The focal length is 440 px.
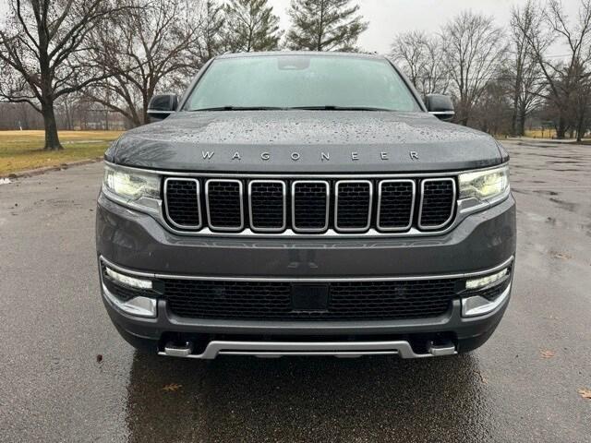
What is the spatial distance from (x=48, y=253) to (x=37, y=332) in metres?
2.10

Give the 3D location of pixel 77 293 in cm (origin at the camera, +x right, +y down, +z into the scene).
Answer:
(-185, 62, 374)

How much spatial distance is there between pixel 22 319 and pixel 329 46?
3995 cm

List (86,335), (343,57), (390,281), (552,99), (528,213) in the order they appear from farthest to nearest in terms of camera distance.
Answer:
(552,99) → (528,213) → (343,57) → (86,335) → (390,281)

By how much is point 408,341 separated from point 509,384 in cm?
96

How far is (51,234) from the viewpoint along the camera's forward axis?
5.70 m

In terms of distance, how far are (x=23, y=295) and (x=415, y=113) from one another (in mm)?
3436

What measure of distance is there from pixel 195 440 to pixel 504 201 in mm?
1841

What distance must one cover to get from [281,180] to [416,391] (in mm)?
1453

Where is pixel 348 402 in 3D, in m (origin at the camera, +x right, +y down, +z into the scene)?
(0.28, 0.96, 2.32)

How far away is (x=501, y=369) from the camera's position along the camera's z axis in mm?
2668

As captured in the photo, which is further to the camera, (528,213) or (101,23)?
(101,23)

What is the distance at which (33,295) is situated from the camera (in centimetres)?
369

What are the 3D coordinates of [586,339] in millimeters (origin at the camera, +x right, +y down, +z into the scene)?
(2026, 819, 3064)

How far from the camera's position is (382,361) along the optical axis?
2703 millimetres

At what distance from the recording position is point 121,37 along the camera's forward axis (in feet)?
82.3

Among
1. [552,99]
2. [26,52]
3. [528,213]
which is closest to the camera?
[528,213]

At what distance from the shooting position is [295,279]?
186 cm

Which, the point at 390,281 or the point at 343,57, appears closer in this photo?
the point at 390,281

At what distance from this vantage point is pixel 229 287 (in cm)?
191

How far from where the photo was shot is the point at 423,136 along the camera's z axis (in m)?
2.05

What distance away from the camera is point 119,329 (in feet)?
7.04

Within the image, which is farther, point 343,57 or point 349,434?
point 343,57
